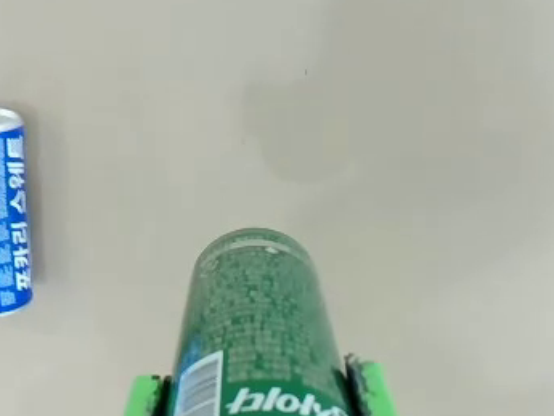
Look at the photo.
depth of the surface at [111, 116] (m): 0.365
estimated depth of the surface at [90, 98] (m): 0.360
the surface at [511, 100] observed depth (m): 0.369
Euclidean the surface at [105, 84]–the surface at [416, 156] (m): 0.213
camera range to the surface at [416, 156] (m): 0.382
the surface at [331, 275] → the surface at [111, 116] length (m): 0.191
shallower of the surface at [105, 84] and the surface at [331, 275]: surface at [105, 84]
distance camera to the surface at [272, 151] (m): 0.378
